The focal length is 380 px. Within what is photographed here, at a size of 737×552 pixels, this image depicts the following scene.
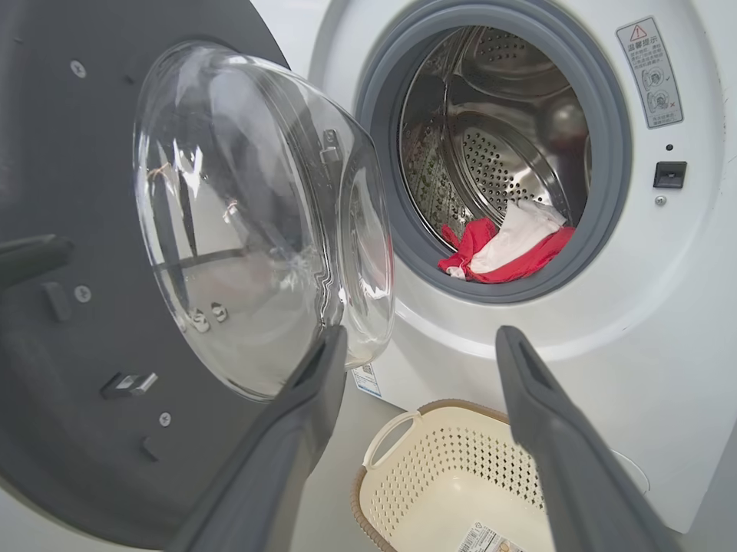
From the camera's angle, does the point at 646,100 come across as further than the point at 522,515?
No

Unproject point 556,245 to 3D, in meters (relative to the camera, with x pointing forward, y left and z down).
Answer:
(0.397, -0.209, -0.034)

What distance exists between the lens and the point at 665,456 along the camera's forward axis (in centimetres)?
36.9

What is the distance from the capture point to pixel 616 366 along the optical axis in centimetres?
36.3

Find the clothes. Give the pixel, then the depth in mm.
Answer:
(510, 250), 465 mm

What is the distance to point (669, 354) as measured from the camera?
0.321 meters

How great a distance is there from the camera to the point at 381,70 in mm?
413

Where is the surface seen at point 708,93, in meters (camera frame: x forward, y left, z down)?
(0.233, -0.241, -0.131)

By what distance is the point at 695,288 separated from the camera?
28.2 cm

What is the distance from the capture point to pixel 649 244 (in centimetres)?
30.9

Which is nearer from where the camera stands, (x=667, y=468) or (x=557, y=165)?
(x=667, y=468)

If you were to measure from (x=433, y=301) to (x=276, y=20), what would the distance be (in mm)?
408

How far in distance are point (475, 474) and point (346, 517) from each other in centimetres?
20.1

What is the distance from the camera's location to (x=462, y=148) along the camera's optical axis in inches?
27.47

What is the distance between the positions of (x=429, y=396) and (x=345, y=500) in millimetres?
204

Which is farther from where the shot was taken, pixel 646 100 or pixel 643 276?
pixel 643 276

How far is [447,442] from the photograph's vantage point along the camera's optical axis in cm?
54.7

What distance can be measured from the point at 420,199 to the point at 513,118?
9.27 inches
